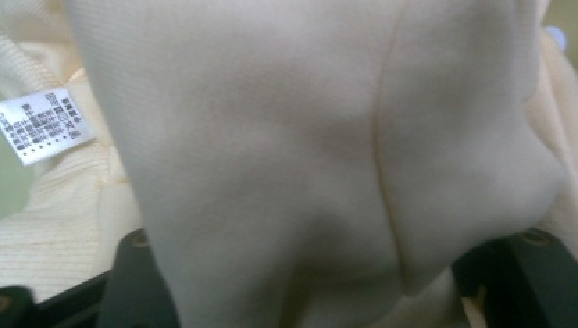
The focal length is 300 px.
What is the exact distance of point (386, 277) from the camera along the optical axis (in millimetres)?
65

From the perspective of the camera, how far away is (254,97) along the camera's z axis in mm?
53

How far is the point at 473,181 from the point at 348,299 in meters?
0.037

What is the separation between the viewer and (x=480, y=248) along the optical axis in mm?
72

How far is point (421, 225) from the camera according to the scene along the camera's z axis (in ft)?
0.205

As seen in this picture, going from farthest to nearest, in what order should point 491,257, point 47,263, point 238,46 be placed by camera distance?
point 47,263 > point 491,257 > point 238,46

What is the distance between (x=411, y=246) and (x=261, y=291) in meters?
0.032

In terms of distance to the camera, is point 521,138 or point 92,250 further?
point 92,250

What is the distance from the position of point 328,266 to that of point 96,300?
0.167ft

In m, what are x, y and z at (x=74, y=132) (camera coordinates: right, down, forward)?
(-0.085, -0.012, 0.120)

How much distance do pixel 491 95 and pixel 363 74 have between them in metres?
0.030

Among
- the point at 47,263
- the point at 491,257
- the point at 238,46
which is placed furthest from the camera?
the point at 47,263

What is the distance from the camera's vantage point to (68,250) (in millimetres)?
103

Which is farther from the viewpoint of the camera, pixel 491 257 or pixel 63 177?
pixel 63 177

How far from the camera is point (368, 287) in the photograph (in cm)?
6.6

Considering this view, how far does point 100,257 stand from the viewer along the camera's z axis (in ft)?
0.333

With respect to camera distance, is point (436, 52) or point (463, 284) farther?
point (463, 284)

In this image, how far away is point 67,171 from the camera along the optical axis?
0.387ft

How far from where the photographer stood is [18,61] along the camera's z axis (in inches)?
4.55

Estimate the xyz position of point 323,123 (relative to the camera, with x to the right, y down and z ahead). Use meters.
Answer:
(0.006, -0.007, 0.055)

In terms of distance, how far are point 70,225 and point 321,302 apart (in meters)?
0.095

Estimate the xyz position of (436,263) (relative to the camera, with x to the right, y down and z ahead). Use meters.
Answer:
(0.033, 0.022, 0.067)

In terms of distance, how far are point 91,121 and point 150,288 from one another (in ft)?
0.292
